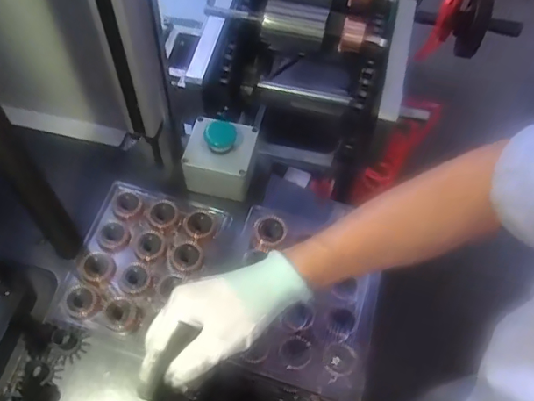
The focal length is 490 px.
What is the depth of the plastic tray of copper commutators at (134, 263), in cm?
57.9
